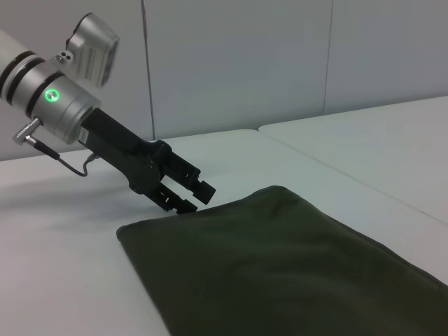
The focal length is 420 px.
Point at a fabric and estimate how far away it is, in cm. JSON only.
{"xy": [259, 265], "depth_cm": 39.3}
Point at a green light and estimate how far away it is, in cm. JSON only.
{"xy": [52, 94], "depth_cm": 44.8}
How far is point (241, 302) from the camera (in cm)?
34.5
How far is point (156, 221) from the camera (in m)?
0.472
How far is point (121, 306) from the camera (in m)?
0.359
